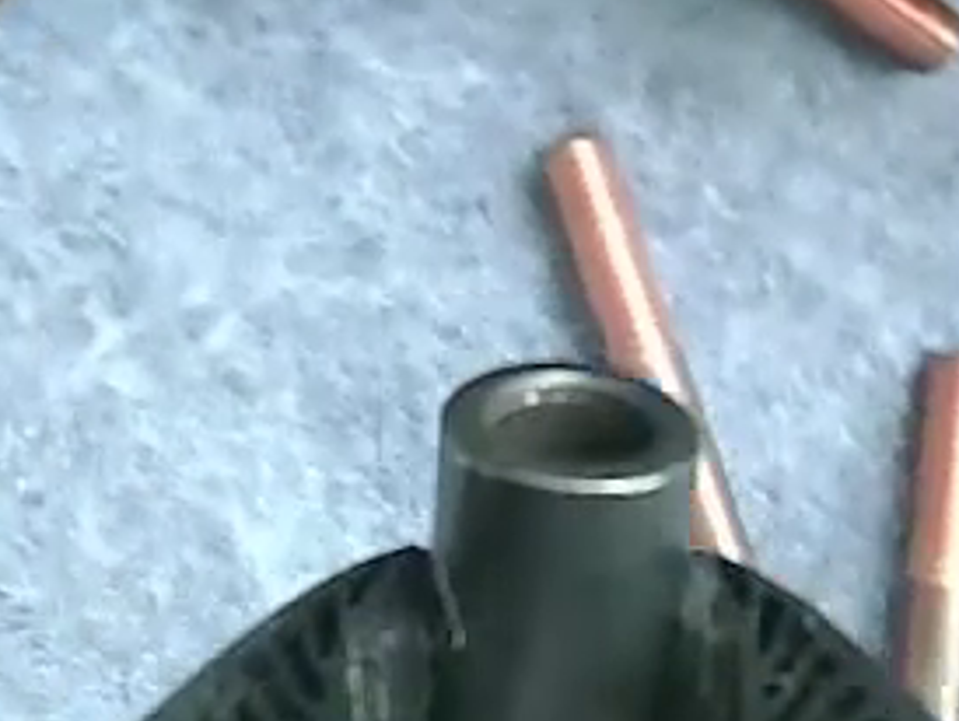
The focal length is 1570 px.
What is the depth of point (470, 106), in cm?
19.5
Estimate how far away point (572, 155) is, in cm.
19.1
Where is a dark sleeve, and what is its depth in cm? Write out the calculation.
Pixel: (551, 505)
Edge pixels: (446, 617), (665, 639)
Size in the image = √((665 − 446)² + (639 − 617)²) = 220 px
True size ≈ 1.5 cm
Depth = focal length × true size / size in the image = 1570 × 1.5 / 220 = 10.7 cm
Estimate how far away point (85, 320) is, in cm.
19.2
